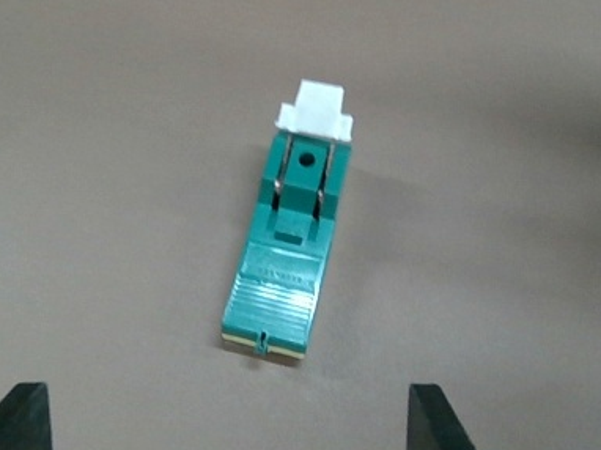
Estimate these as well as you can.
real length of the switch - 14.1 centimeters.
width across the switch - 4.3 centimeters.
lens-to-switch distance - 31.6 centimeters.
